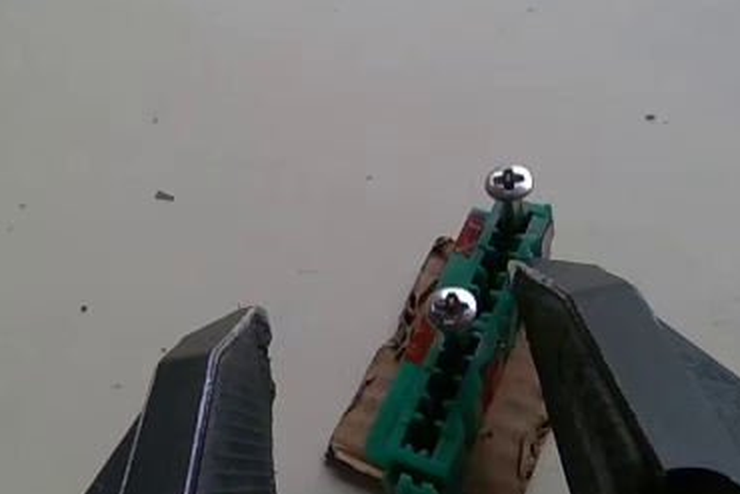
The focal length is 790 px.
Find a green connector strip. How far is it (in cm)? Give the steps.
Position in the image: (429, 419)
Endpoints: (409, 339), (501, 374)
Apparent size = sqrt((501 - 409)^2 + (374 - 339)^2) = 98 px
Physical size: about 1.3 cm
Depth = focal length * physical size / apparent size = 790 * 1.3 / 98 = 10.5 cm
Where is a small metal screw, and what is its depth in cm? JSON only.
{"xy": [451, 309], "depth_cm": 10.1}
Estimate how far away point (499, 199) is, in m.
0.107
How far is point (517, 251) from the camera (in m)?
0.109
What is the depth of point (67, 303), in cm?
12.1
